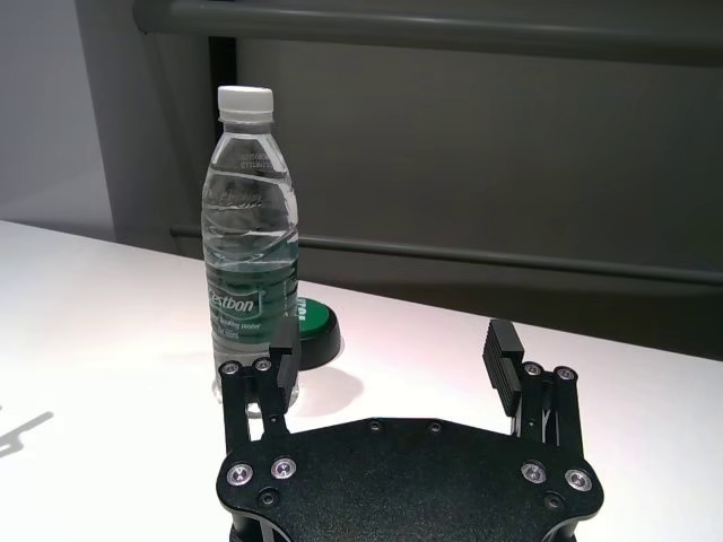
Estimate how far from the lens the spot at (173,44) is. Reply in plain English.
Along the camera's viewing axis, the spot at (173,44) is 28.5 inches out.
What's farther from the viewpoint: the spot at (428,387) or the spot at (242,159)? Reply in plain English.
Between the spot at (428,387) and the spot at (242,159), the object deeper in the scene is the spot at (428,387).
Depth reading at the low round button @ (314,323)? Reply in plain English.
Seen from the camera, the low round button @ (314,323) lies at a depth of 15.2 inches.
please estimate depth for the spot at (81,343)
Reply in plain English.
The camera is separated from the spot at (81,343) by 15.5 inches.
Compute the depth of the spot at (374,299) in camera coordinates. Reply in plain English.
The distance between the camera and the spot at (374,299) comes out to 19.8 inches.
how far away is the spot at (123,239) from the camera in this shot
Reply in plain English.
The camera sees the spot at (123,239) at a depth of 25.6 inches.
